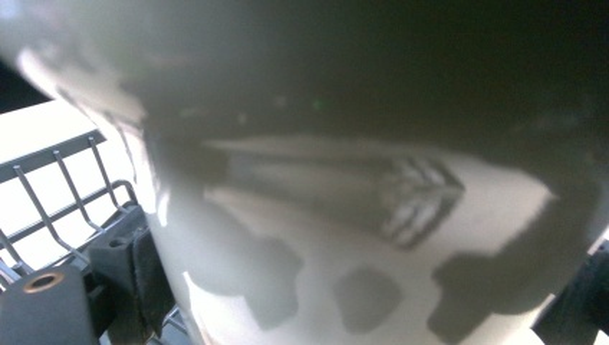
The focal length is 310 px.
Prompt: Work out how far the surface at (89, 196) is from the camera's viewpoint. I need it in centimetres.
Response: 20.3 centimetres

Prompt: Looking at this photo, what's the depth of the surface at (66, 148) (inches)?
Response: 7.0 inches

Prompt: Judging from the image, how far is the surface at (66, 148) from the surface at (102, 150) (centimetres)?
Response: 2.0 centimetres

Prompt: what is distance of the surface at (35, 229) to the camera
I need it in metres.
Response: 0.181 metres

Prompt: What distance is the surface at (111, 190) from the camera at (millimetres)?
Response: 211 millimetres

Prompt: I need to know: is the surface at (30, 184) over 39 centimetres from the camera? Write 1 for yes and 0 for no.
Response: 0

